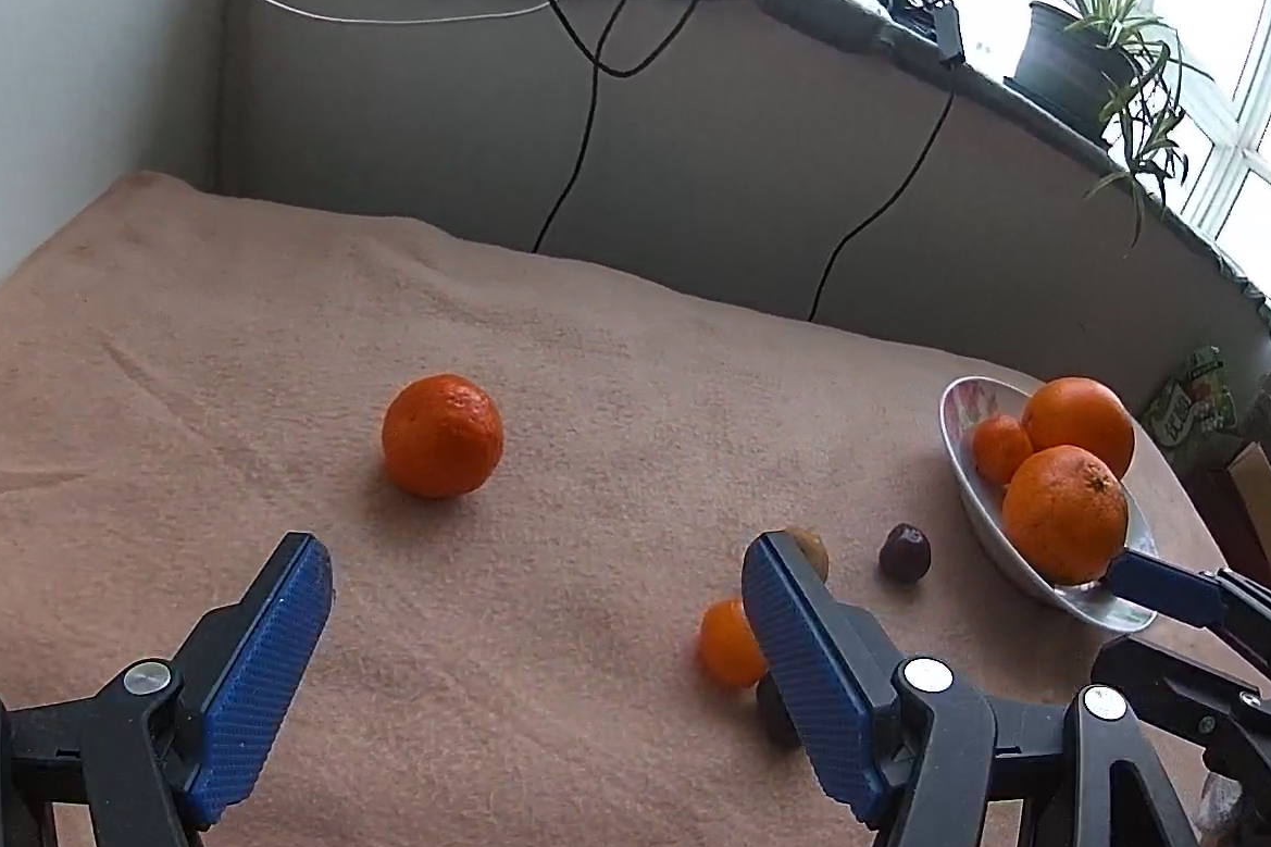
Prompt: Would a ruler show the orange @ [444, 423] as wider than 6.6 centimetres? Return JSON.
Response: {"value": false}

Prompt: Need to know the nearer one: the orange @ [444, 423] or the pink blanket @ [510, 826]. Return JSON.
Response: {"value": "pink blanket"}

